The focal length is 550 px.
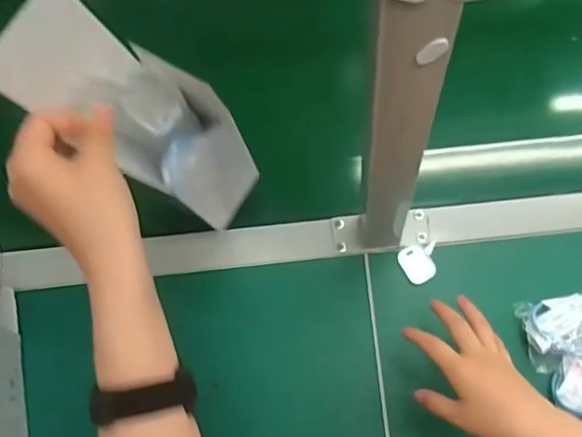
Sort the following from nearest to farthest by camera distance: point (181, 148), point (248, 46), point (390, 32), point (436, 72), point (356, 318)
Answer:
point (390, 32)
point (436, 72)
point (181, 148)
point (356, 318)
point (248, 46)

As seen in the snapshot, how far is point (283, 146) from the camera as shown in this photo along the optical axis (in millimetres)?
823

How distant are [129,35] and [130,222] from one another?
1.540ft

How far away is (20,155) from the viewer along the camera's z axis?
0.36m

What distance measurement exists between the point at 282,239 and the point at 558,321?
0.929 ft

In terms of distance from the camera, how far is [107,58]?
390 mm

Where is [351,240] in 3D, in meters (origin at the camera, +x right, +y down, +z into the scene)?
(0.065, 0.025, 0.581)

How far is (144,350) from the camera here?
346 mm

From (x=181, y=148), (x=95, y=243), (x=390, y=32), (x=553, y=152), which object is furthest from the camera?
(x=553, y=152)

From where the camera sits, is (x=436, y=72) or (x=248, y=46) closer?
(x=436, y=72)

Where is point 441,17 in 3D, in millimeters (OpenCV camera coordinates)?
(70, -90, 260)

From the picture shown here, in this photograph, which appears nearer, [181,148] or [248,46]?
[181,148]

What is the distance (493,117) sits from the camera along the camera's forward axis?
981 millimetres

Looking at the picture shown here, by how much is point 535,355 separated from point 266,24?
52.1 centimetres

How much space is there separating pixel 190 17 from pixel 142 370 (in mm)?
538

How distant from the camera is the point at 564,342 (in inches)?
19.02

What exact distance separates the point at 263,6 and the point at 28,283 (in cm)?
42.7

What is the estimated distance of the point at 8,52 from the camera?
35.1cm

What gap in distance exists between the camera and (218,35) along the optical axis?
77.1 centimetres

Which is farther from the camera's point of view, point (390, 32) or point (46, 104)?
point (46, 104)

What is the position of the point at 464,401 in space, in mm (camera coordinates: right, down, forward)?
(135, 142, 401)

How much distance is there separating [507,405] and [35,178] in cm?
35.2

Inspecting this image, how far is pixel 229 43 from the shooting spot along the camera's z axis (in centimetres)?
77.3
